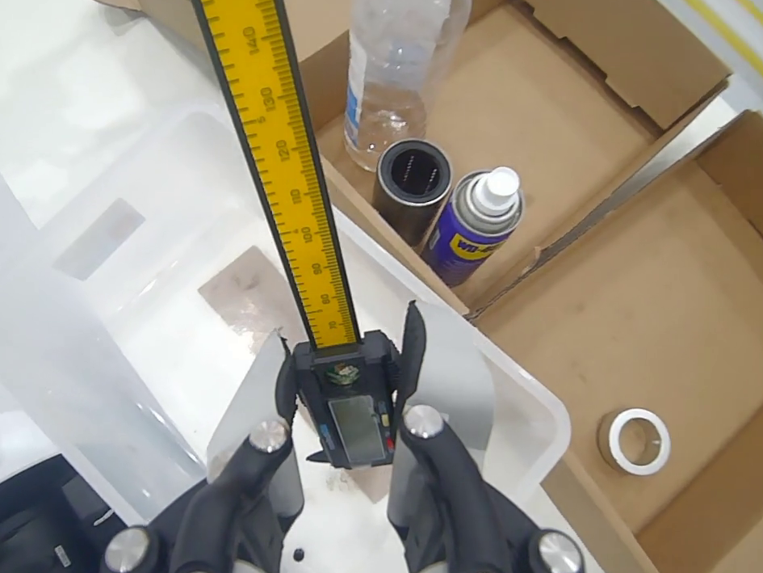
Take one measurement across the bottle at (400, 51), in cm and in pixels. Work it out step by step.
Actual size ≈ 6.0 cm
Endpoints: (350, 46), (452, 57)
Size in pixels = sqrt((452 - 350)^2 + (57 - 46)^2) = 103 px
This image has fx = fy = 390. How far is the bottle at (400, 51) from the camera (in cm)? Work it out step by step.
Depth = focal length * actual size / size in pixels = 390 * 6.0 / 103 = 22.7 cm
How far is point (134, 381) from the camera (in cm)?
29.2
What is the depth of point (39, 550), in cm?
65.9
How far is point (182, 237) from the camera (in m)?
0.31
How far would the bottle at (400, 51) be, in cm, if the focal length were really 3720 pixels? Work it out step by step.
Depth = focal length * actual size / size in pixels = 3720 * 6.0 / 103 = 216.7 cm
